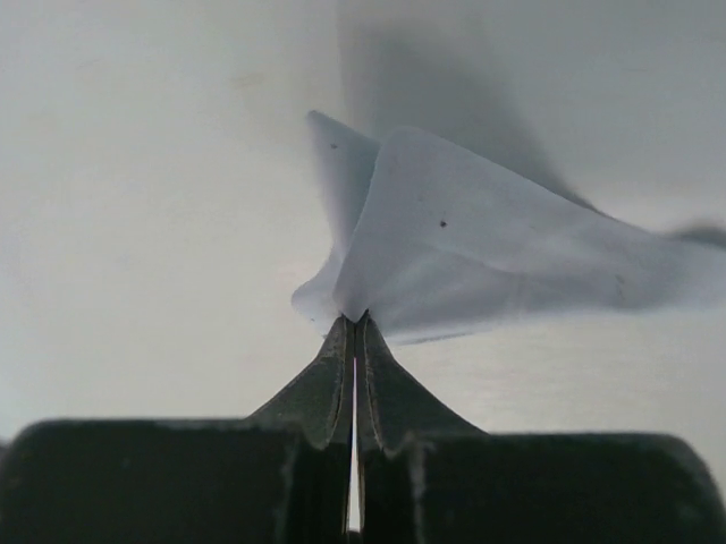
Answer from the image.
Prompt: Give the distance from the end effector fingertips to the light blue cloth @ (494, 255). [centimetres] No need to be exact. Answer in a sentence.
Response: Distance from the claw tips to the light blue cloth @ (494, 255) is estimated at 6 cm.

